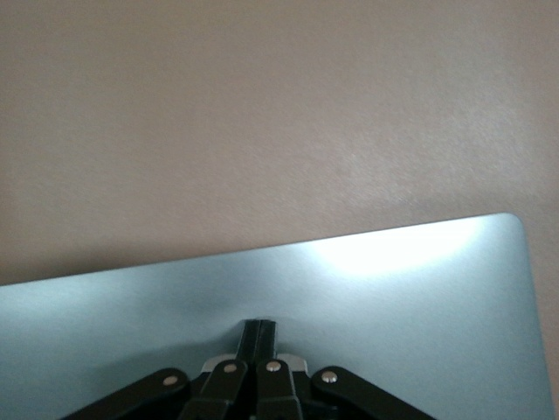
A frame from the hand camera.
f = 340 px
Q1. Say the depth of pixel [246, 266]. Tell me briefly.
A1. That's 17.0 cm.

Q2. Distance from camera: which is greater, pixel [444, 205] or pixel [286, 376]? Tell me briefly.
A2. Pixel [444, 205] is the more distant one.

Q3. Let me check the distance from pixel [444, 205] to pixel [461, 306]. Tell me briefly.
A3. The distance is about 5.4 cm.

Q4. Depth to pixel [212, 99], please. Tell me briefly.
A4. The depth is 17.7 cm.

Q5. Camera-to-pixel [151, 108] range? Tell me briefly.
A5. 17.5 cm from the camera.

Q6. How far does pixel [433, 157] lie from the point of view of this shot? Tell me briefly.
A6. 18.2 cm.

